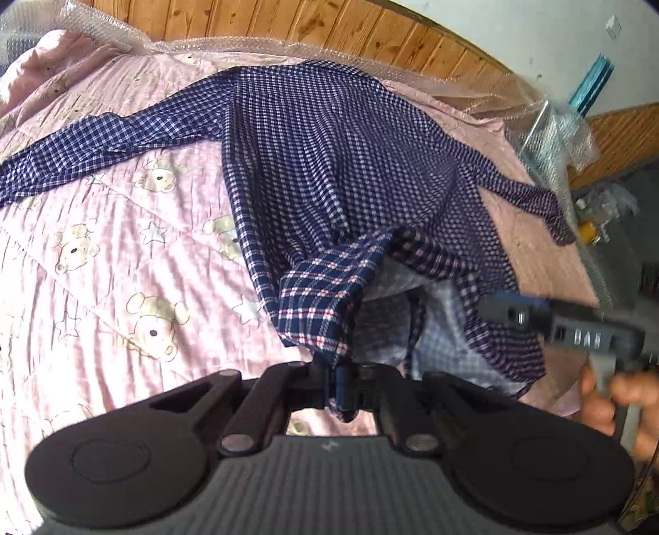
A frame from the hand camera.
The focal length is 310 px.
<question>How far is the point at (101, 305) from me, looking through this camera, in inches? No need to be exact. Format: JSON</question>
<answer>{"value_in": 9}</answer>
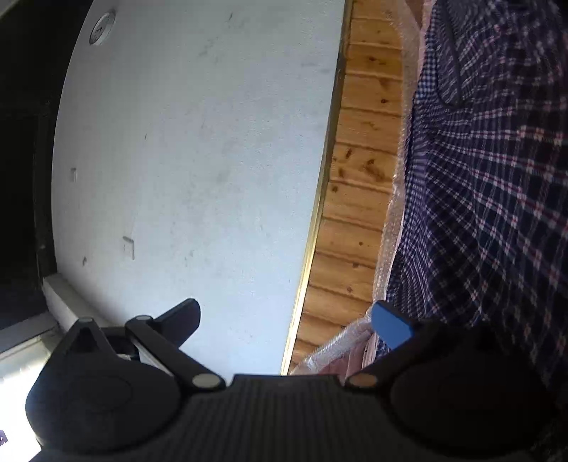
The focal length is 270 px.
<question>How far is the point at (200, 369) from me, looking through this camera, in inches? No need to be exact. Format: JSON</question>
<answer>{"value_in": 3}</answer>
